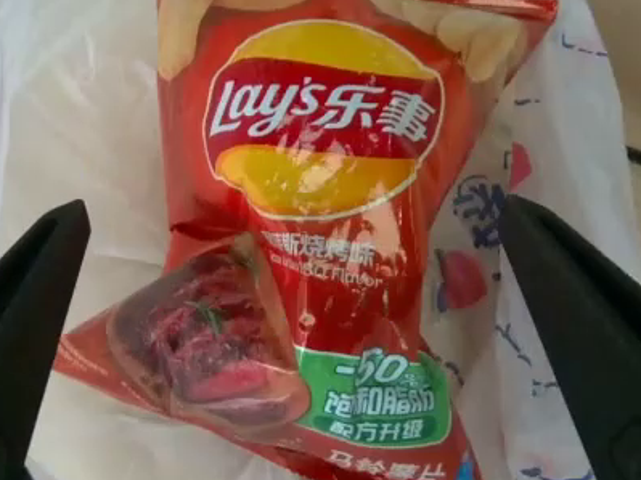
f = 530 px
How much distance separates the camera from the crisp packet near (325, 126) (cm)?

The crisp packet near (325, 126) sits about 15.4 centimeters away.

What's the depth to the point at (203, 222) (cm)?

Depth: 17.2 centimeters.

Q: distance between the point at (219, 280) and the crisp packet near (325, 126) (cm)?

Somewhere around 5.8 centimeters.

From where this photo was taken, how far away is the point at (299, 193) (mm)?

Roughly 150 millimeters from the viewpoint.

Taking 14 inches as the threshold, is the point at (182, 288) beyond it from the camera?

No.

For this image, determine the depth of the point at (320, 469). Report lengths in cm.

I'd estimate 16.2 centimeters.

